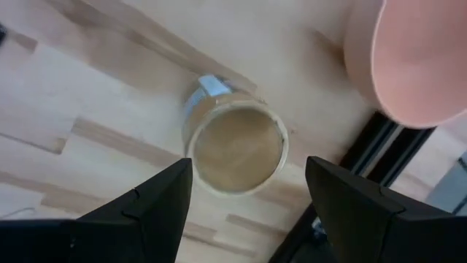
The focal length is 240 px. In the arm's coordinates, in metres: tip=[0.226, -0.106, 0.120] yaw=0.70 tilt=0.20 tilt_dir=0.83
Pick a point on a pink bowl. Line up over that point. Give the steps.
Pink bowl: pixel (406, 43)
Spot straight below the gripper: (242, 148)
Gap right in the picture ≈ 0.195 m
Gap up in the picture ≈ 0.058 m
Picture right, in the arm's axes = (cos(yaw), sin(yaw)) = (cos(0.70), sin(0.70)) = (0.765, 0.644)
Picture up, in the arm's axes = (-sin(yaw), cos(yaw)) = (-0.644, 0.765)
Move = gap right × picture right + gap up × picture up = 0.195 × (0.765, 0.644) + 0.058 × (-0.644, 0.765) = (0.112, 0.170) m
New position = tip + move = (0.226, -0.106) + (0.112, 0.170) = (0.338, 0.064) m
Distance to move = √(0.112² + 0.170²) = 0.204 m
Lined up to begin with (within 0.02 m)? 0.204 ≥ 0.02, so no
